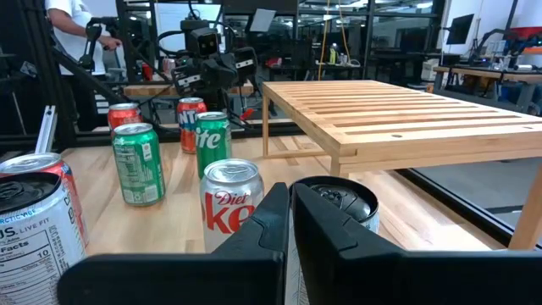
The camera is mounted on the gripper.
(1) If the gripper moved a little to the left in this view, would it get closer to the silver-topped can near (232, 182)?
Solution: yes
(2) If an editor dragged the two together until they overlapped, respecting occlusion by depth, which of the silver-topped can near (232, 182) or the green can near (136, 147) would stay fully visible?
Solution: the silver-topped can
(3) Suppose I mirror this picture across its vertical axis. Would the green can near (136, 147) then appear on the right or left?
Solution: right
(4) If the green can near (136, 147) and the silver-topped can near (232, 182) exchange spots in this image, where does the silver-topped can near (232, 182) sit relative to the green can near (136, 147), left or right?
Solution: left
